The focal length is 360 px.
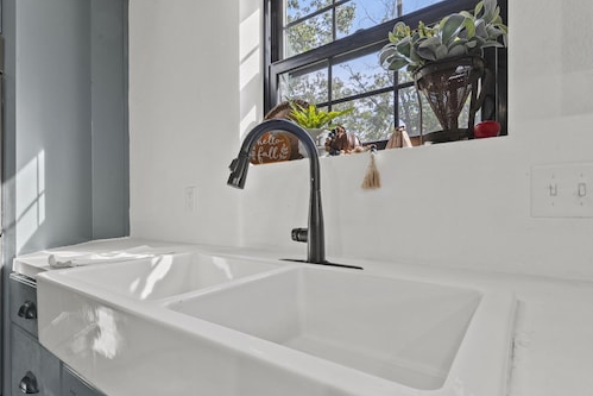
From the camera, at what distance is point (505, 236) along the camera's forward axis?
859 mm

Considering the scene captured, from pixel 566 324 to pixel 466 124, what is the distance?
28.4 inches

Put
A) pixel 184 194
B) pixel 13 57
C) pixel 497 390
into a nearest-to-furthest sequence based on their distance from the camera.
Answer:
pixel 497 390 → pixel 13 57 → pixel 184 194

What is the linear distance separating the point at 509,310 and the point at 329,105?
1.12 m

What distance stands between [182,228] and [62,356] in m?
1.00

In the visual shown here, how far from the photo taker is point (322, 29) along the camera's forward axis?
1.53m

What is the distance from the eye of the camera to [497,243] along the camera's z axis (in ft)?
2.85

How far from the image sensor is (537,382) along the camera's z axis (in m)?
0.34

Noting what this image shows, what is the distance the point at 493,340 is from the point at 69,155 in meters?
1.80

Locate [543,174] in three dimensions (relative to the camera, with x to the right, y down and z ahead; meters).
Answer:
(0.54, -0.05, 0.82)

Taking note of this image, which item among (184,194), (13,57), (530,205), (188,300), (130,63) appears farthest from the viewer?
(130,63)

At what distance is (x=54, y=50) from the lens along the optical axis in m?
1.52

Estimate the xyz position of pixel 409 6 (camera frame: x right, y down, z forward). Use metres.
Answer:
(0.39, -0.67, 1.29)

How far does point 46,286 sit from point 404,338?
73cm

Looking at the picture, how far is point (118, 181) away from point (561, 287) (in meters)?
1.91

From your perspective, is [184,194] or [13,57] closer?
[13,57]

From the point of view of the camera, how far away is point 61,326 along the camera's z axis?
66 cm

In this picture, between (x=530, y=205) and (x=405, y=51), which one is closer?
(x=530, y=205)

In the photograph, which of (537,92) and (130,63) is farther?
(130,63)

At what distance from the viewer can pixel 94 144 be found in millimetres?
1812

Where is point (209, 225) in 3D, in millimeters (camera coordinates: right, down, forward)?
(-374, 117, 1511)

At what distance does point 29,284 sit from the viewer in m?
1.05

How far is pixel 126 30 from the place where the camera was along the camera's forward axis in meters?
1.95
